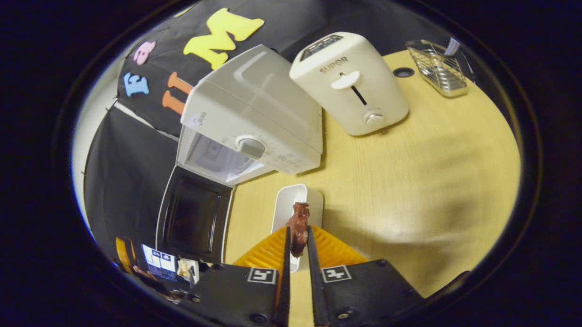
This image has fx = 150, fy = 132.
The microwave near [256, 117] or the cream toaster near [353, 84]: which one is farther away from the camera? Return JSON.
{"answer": "microwave"}

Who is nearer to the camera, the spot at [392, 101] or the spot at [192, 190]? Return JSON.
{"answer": "spot at [392, 101]"}

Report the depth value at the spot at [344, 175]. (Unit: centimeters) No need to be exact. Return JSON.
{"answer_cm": 23}

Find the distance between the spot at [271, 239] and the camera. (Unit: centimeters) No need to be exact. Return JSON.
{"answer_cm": 11}

